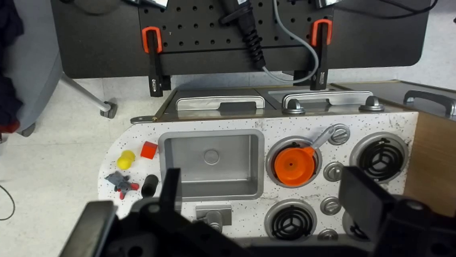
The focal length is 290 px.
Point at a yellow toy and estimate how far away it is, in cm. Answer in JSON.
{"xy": [125, 160], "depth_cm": 70.3}
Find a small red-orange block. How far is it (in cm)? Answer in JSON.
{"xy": [149, 150], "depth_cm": 66.1}
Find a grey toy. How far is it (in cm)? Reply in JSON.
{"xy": [121, 183], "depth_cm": 73.1}
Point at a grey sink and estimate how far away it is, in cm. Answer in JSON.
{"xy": [212, 160], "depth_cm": 79.1}
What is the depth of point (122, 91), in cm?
123.5
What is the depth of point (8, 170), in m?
1.38
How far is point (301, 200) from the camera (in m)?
0.74
